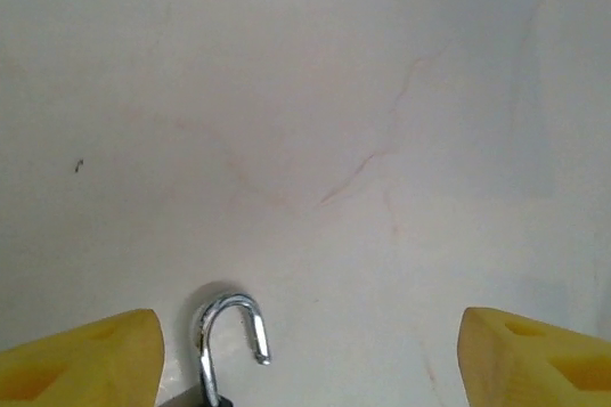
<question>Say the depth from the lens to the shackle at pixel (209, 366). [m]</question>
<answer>Approximately 0.133 meters</answer>
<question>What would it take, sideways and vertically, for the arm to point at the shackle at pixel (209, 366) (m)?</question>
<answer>0.030 meters to the left, 0.040 meters down</answer>
